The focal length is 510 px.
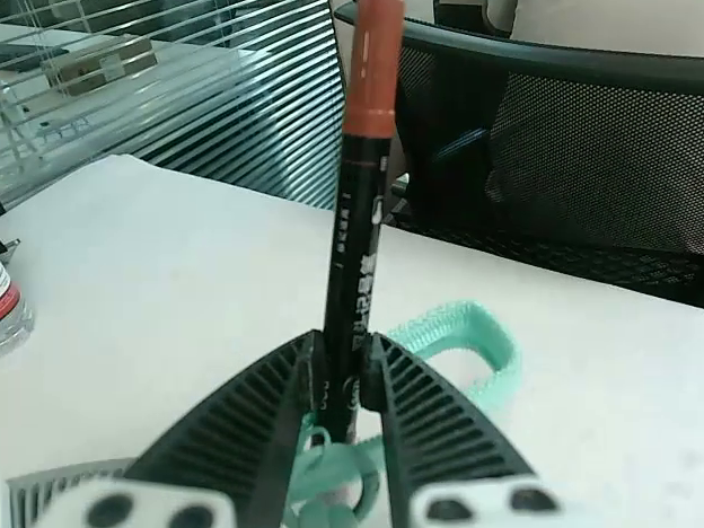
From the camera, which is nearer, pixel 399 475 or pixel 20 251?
pixel 399 475

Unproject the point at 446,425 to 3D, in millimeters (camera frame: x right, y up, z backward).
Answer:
(18, -31, -98)

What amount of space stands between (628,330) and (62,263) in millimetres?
542

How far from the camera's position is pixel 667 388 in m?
0.366

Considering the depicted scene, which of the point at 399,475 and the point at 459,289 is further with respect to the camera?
the point at 459,289

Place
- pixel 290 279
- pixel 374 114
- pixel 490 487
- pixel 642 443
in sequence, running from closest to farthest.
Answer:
pixel 490 487 < pixel 374 114 < pixel 642 443 < pixel 290 279

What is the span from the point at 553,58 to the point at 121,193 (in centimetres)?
51.2

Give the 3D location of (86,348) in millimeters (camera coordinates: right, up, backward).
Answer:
(-232, -73, -446)

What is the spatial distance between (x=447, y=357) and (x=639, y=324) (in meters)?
0.158

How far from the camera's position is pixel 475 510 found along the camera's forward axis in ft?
0.250

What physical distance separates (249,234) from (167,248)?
89 mm

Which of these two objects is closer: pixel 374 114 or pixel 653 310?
pixel 374 114

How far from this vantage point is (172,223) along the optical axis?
0.581 meters

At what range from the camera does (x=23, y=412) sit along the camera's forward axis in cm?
39.6

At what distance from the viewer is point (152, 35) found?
0.757 meters

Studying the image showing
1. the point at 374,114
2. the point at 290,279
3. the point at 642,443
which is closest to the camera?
the point at 374,114

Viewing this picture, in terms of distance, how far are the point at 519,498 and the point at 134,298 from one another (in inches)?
18.67

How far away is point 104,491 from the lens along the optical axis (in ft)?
0.254

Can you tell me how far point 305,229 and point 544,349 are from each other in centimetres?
26.8

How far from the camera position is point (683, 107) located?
47.7cm

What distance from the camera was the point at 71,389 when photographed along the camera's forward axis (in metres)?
0.413

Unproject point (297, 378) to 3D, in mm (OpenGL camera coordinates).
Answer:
(-12, -26, -115)

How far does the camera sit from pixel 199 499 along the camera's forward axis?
7.5 centimetres
